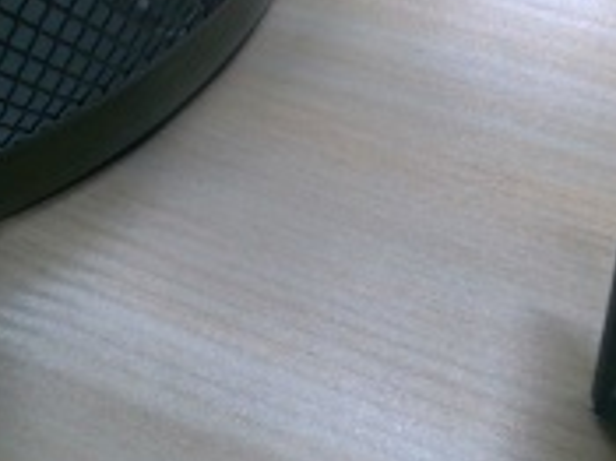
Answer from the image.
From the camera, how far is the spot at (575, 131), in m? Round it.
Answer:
0.14 meters
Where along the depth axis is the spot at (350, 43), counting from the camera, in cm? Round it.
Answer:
14 centimeters
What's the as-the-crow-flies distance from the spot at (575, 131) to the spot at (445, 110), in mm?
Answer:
22 millimeters
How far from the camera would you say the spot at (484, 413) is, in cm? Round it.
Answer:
11 centimeters
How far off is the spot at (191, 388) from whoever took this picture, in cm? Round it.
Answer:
11 centimeters
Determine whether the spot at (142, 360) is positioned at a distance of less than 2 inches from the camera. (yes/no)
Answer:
No
